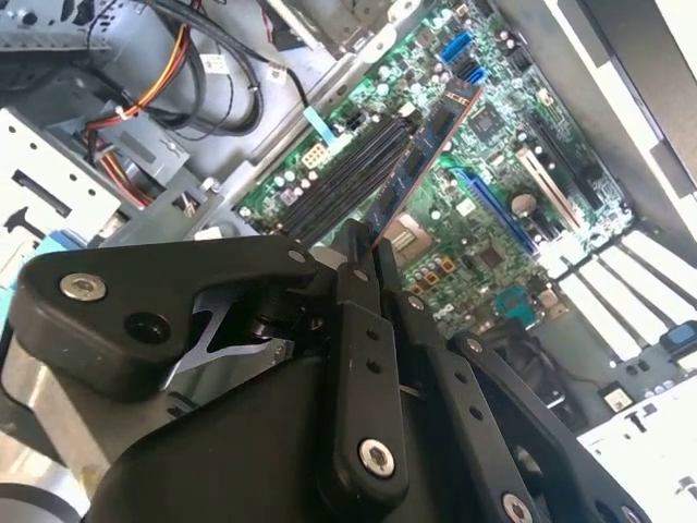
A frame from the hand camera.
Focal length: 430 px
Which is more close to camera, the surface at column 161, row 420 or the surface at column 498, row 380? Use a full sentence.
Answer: From the camera's viewpoint, the closer of the surface at column 161, row 420 and the surface at column 498, row 380 is the surface at column 161, row 420.
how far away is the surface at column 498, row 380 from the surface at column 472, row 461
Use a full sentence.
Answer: A string stretched from the surface at column 472, row 461 to the surface at column 498, row 380 would measure 3.9 cm.
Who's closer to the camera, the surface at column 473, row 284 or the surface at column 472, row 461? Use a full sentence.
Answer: Of the surface at column 473, row 284 and the surface at column 472, row 461, nearest the camera position is the surface at column 472, row 461.
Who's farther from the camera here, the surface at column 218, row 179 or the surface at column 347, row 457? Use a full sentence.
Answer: Of the surface at column 218, row 179 and the surface at column 347, row 457, the one farther from the camera is the surface at column 218, row 179.
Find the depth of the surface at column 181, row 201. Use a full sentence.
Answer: Measured from the camera, the surface at column 181, row 201 is 31.7 cm away.
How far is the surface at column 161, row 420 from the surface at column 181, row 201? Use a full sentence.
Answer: Measured in 3D, the distance from the surface at column 161, row 420 to the surface at column 181, row 201 is 27.5 cm.
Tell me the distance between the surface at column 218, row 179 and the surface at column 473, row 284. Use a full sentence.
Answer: The estimated distance from the surface at column 473, row 284 to the surface at column 218, row 179 is 24.4 cm.
